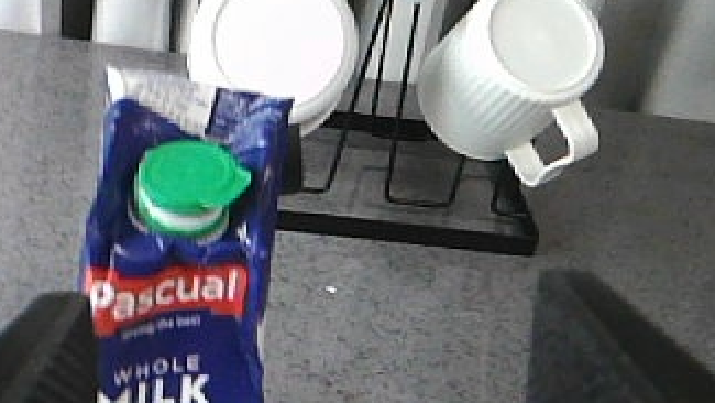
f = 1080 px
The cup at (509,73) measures 4 in across.
